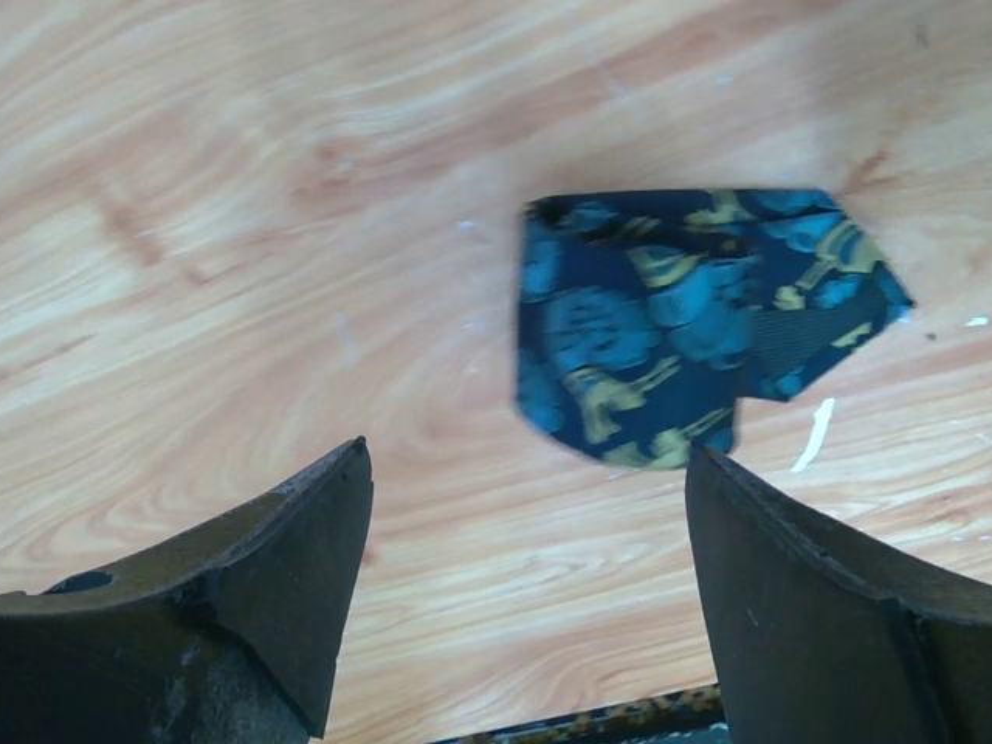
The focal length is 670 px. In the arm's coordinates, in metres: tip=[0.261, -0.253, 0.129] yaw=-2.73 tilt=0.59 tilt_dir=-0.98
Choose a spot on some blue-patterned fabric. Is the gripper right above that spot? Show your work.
Blue-patterned fabric: at (702, 295)
Spot straight below the gripper: (552, 374)
Error right in the image ≈ 0.041 m
Error up in the image ≈ 0.030 m
Image right, in the arm's axes = (cos(yaw), sin(yaw)) = (cos(-2.73), sin(-2.73)) = (-0.916, -0.400)
Image up, in the arm's axes = (-sin(yaw), cos(yaw)) = (0.400, -0.916)
Move = error right × image right + error up × image up = 0.041 × (-0.916, -0.400) + 0.030 × (0.400, -0.916) = (-0.026, -0.044) m
Goal = tip + move = (0.261, -0.253) + (-0.026, -0.044) = (0.235, -0.297) m
Distance to move = √((-0.026)² + (-0.044)²) = 0.051 m
Lined up (within 0.02 m)? 0.051 ≥ 0.02, so no
